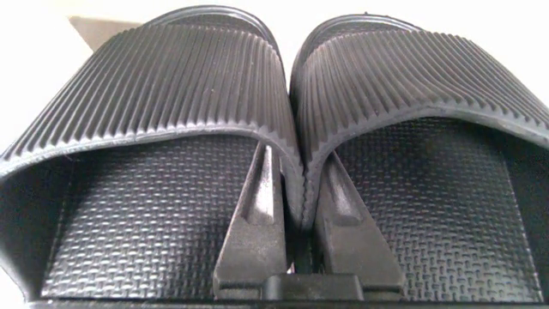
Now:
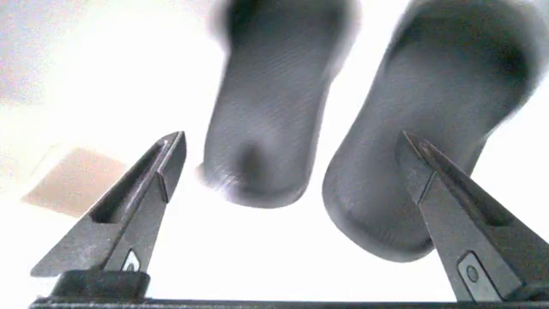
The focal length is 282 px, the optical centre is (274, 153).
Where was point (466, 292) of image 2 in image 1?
on the gripper
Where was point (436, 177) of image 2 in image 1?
on the gripper
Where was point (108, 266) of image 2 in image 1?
on the gripper
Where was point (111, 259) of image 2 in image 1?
on the gripper
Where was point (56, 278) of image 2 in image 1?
on the gripper
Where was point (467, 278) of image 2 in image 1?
on the gripper
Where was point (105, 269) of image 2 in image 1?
on the gripper
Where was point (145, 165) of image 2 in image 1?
on the gripper
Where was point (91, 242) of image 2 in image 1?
on the gripper
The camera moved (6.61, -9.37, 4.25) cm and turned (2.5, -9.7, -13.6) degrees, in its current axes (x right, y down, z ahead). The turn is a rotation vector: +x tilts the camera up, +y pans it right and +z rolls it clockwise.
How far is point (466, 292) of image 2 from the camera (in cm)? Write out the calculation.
Same point in image 1: it moves with the camera, so can't triangulate
Estimated depth ≈ 8.3 cm
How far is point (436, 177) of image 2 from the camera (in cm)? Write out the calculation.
Same point in image 1: it moves with the camera, so can't triangulate
Estimated depth ≈ 9.8 cm
